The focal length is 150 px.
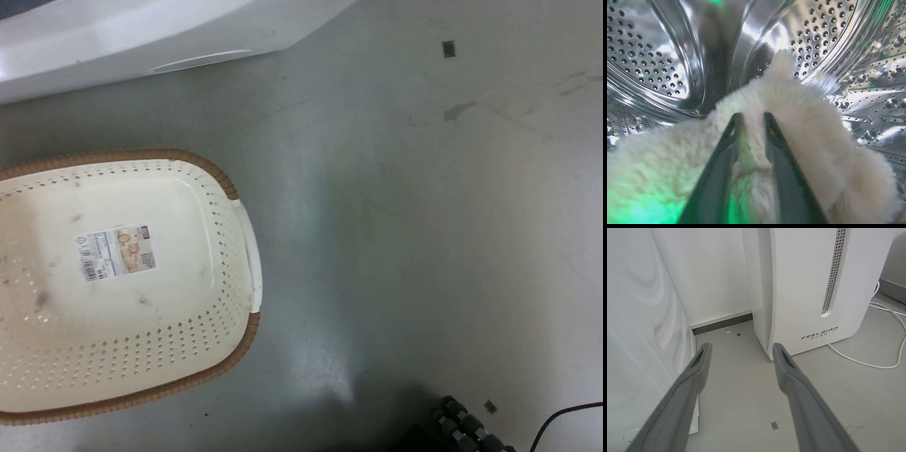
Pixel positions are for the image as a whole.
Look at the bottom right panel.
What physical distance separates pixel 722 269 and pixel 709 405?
0.563m

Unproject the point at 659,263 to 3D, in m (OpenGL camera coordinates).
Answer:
(-0.339, 0.269, -0.496)

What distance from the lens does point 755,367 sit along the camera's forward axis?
24.32 inches

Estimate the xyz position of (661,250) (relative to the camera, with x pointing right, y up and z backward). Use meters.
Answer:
(-0.365, 0.350, -0.545)

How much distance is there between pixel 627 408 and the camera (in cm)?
27.0

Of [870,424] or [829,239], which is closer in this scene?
[829,239]

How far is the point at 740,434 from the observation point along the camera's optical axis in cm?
43.9

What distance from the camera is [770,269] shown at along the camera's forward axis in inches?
16.26

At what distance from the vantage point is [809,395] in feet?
0.253

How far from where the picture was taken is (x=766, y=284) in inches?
17.30

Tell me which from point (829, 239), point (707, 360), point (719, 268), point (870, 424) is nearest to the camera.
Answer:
point (707, 360)

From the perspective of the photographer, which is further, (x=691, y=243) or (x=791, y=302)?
(x=691, y=243)

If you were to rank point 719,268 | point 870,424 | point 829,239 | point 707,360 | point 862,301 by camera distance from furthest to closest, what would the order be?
point 719,268, point 862,301, point 870,424, point 829,239, point 707,360

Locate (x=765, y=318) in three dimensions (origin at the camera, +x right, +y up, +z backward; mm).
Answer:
(27, 72, -516)

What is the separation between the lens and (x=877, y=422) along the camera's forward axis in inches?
17.38

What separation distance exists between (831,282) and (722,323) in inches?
21.82

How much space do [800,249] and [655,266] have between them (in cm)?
42.5

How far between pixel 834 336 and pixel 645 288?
653 millimetres

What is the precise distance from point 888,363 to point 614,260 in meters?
0.826

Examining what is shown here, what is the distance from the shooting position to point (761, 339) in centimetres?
62.9

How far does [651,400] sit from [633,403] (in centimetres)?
3.4

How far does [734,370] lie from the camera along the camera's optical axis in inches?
24.12

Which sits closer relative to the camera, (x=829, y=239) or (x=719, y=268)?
(x=829, y=239)
